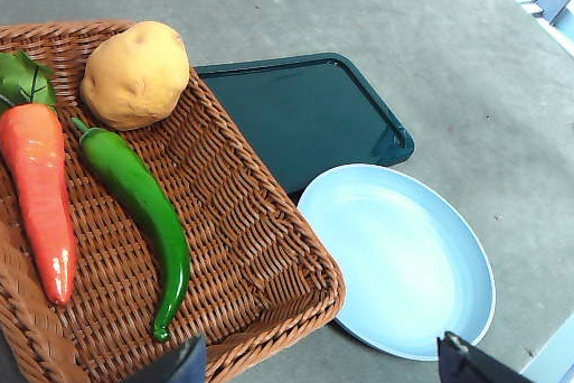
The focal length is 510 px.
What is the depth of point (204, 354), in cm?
12.8
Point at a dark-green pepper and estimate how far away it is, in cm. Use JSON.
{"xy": [141, 217], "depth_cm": 35.3}
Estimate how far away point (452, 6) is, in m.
0.824
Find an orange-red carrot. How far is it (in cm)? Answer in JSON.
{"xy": [38, 197], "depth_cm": 32.3}
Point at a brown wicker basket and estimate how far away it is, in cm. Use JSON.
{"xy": [260, 272], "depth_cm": 38.2}
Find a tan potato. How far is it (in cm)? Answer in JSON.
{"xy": [134, 75], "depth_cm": 35.9}
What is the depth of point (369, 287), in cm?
44.1
